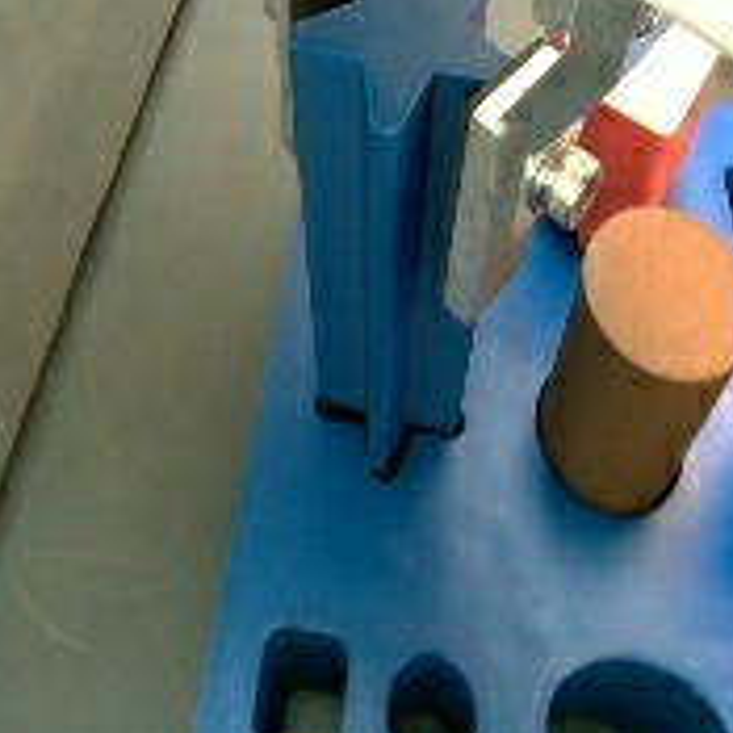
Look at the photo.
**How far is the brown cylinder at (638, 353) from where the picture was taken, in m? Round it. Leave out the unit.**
0.15

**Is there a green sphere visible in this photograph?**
No, there is not.

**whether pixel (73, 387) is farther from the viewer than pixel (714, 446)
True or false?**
true

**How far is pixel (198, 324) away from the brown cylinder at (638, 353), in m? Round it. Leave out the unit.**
0.19

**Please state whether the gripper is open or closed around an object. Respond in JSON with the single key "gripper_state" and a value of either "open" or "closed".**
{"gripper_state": "closed"}

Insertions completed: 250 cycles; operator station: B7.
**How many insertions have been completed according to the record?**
250 cycles

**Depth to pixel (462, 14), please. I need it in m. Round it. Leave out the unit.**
0.13

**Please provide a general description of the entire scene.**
A blue board with shaped openings rests on a grey surface. A tall blue star-shaped block stands in a matching opening between metal gripper jaws, and a brown cylinder stands in the board to its right. Several empty openings are visible along the bottom of the image.

